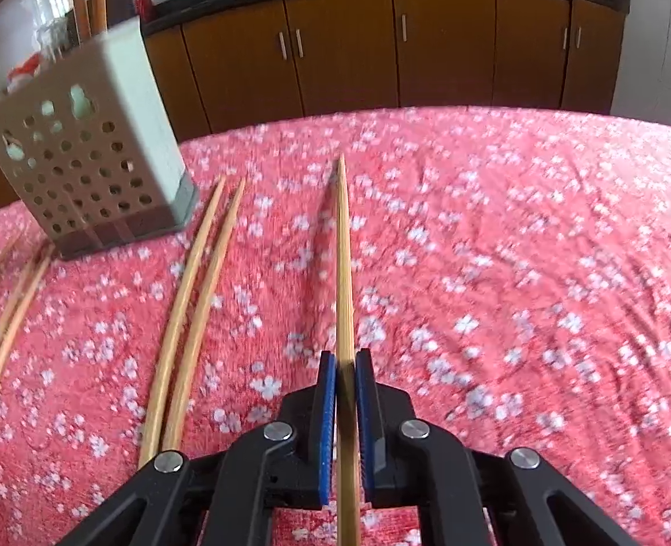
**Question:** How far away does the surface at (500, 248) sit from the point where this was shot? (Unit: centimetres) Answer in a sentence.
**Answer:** The surface at (500, 248) is at a depth of 18.5 centimetres.

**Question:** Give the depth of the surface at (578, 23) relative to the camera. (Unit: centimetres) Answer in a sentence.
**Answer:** The z-distance from the camera to the surface at (578, 23) is 96.4 centimetres.

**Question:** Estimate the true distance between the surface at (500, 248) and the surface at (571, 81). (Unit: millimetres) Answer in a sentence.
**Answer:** The straight-line distance between the surface at (500, 248) and the surface at (571, 81) is 1645 millimetres.

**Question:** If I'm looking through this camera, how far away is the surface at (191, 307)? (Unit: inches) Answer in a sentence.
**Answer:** The camera is separated from the surface at (191, 307) by 7.2 inches.

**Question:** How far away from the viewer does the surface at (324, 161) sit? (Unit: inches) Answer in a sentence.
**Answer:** The surface at (324, 161) has a depth from the camera of 10.5 inches.

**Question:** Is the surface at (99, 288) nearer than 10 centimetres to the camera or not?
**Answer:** no

